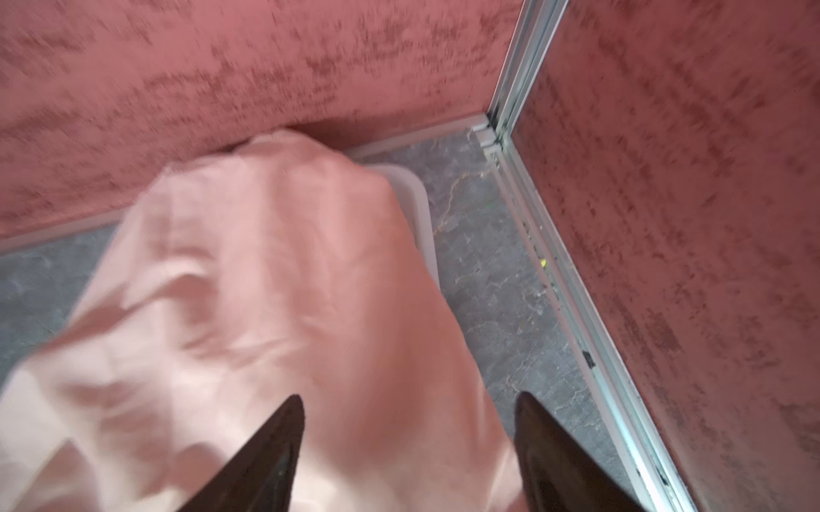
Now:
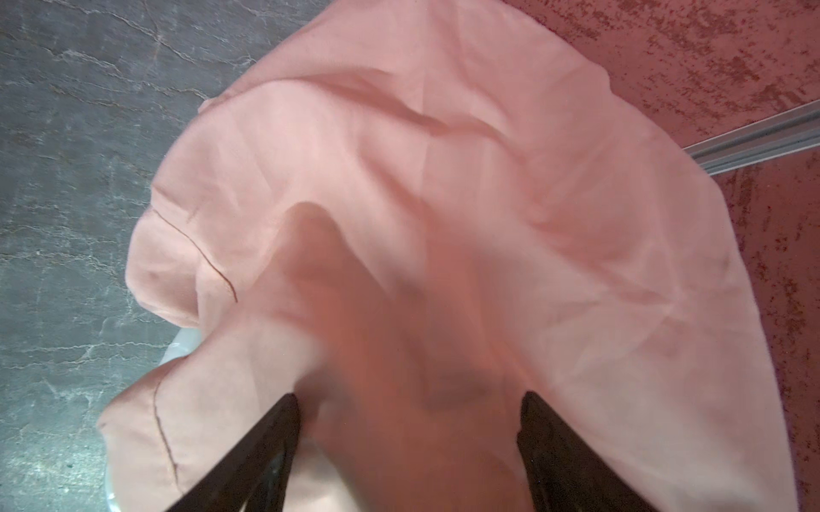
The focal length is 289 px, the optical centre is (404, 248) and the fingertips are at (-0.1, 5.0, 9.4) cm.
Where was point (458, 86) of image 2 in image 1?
[155, 264]
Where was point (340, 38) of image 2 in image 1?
[102, 279]
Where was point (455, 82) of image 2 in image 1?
[153, 263]
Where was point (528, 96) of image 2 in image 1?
[226, 221]
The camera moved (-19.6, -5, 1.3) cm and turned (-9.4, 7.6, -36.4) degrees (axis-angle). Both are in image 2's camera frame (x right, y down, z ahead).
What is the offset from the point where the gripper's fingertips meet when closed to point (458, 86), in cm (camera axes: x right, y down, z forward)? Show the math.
Match in image 1: (155, 264)
Lens distortion: small
Without the rotation = (155, 264) rotated by (9.4, -7.6, 36.4) degrees = (130, 24)
Shift in x = 130 − 458 = -328 px
Pixels from centre = 130 − 404 = -274 px
Depth = (focal length × move right − pixels from centre × move ahead) ÷ shift = (289 × (-19.6) − (-274) × 1.3) ÷ (-328) = (-5664.4 − (-356.2)) ÷ (-328) = -5308.2 ÷ (-328) = 16.2 cm
Right of the camera ≈ 3.0 cm
Down from the camera ≈ -8.5 cm
From the fingertips = (right, down, depth) − fingertips = (3.0, -8.5, 16.2) − (-0.1, 5.0, 9.4) = (3.1, -13.5, 6.8) cm
Would the fingertips close on that exact spot? no
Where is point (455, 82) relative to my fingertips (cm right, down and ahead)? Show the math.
Match in image 1: (153, 263)
Lens distortion: small
Without the rotation = (153, 263) rotated by (9.4, -7.6, 36.4) degrees = (128, 21)
Shift in x = 128 − 455 = -327 px
Pixels from centre = 128 − 404 = -276 px
Depth = (focal length × move right − pixels from centre × move ahead) ÷ shift = (289 × (-19.6) − (-276) × 1.3) ÷ (-327) = (-5664.4 − (-358.8)) ÷ (-327) = -5305.6 ÷ (-327) = 16.2 cm
Right of the camera ≈ 2.9 cm
Down from the camera ≈ -8.7 cm
From the fingertips = (right, down, depth) − fingertips = (2.9, -8.7, 16.2) − (-0.1, 5.0, 9.4) = (3.0, -13.7, 6.8) cm
Would the fingertips close on that exact spot? no
